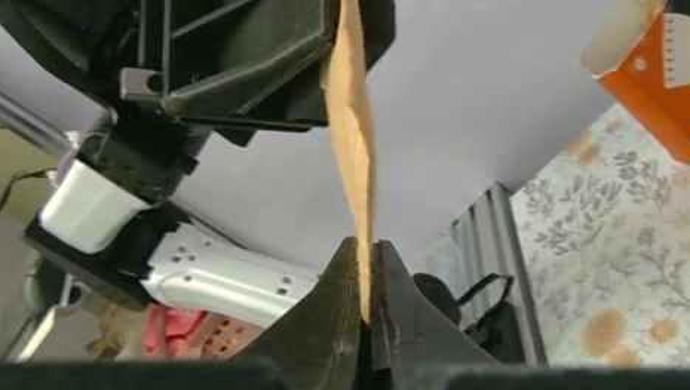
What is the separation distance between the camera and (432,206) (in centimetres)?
81.4

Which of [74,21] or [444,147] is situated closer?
[74,21]

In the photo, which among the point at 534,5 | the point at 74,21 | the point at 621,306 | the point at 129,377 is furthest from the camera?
the point at 534,5

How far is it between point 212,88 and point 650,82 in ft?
1.193

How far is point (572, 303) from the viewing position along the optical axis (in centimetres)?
53.8

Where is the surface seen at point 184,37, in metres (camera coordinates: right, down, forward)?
(-0.050, -0.049, 0.200)

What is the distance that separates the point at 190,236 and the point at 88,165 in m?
0.183

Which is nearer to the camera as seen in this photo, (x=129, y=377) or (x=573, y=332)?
(x=129, y=377)

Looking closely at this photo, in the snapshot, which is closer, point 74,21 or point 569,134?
point 74,21

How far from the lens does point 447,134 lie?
0.757 m

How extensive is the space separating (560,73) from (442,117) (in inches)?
5.53

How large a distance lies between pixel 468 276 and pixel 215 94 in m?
0.559

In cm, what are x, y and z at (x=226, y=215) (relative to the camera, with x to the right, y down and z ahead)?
(-15.4, 2.6, 84.9)

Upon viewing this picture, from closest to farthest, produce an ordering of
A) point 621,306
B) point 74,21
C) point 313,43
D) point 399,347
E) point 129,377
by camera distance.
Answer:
point 129,377
point 399,347
point 313,43
point 74,21
point 621,306

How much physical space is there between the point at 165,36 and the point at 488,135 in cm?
59.3

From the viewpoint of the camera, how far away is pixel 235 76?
0.177 m

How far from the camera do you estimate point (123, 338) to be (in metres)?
0.963

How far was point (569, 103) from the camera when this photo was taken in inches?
28.37

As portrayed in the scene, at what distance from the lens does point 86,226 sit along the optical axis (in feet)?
1.664

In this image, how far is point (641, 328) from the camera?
0.456 meters

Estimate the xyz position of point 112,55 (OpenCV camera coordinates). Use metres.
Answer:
(-0.105, -0.063, 0.292)

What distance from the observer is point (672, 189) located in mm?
513

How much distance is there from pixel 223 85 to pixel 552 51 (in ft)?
1.916
